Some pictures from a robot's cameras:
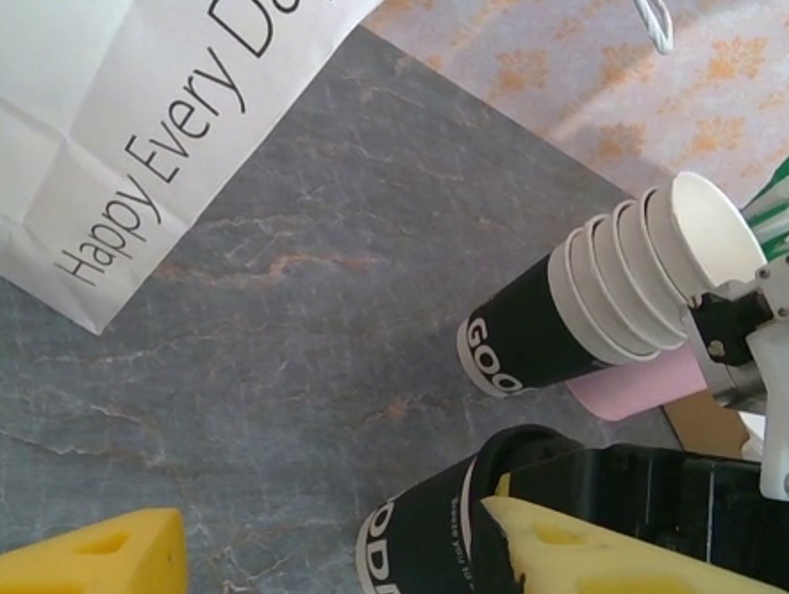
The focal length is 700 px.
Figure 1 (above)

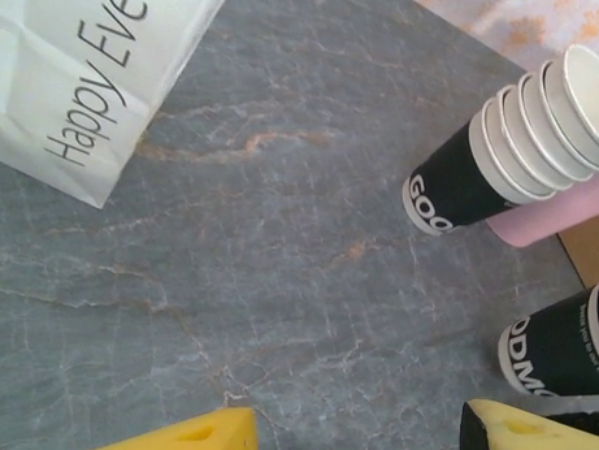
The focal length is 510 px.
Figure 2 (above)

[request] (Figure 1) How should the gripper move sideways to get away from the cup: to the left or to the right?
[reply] left
